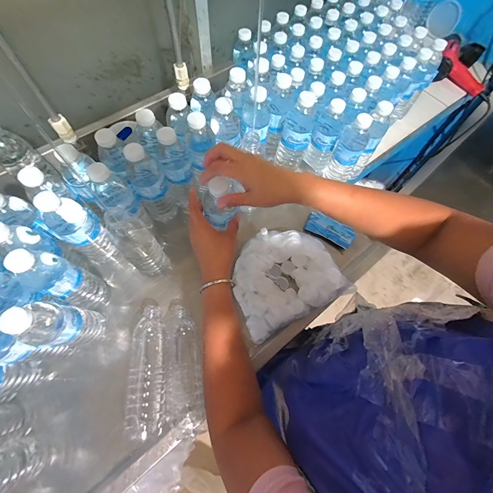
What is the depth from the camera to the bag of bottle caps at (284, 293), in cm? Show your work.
Edges: (237, 302), (326, 248)
Real size across the line of sight ~ 21.4 cm
Size in pixels = sqrt((326 - 237)**2 + (302 - 248)**2) = 104 px
Focal length ~ 260 px
Depth = focal length * real size / size in pixels = 260 * 21.4 / 104 = 53.5 cm
